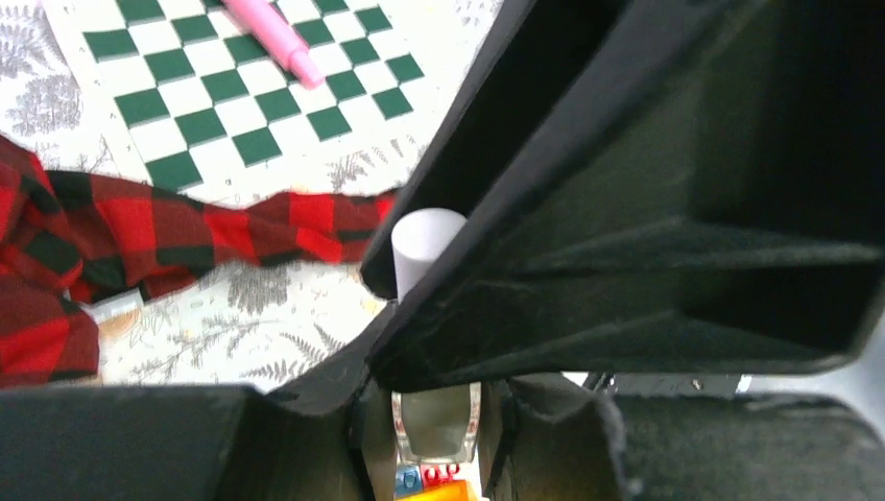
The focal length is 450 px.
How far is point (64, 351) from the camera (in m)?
0.28
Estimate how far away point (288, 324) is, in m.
0.37
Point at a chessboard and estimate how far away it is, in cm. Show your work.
Location: (213, 115)
Edges: (93, 96), (434, 96)
Size in pixels = 434 - 93 = 341 px
Physical size: about 32.4 cm
Distance from the camera = focal length * physical size / size in pixels = 450 * 32.4 / 341 = 42.8 cm
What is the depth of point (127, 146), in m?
0.39
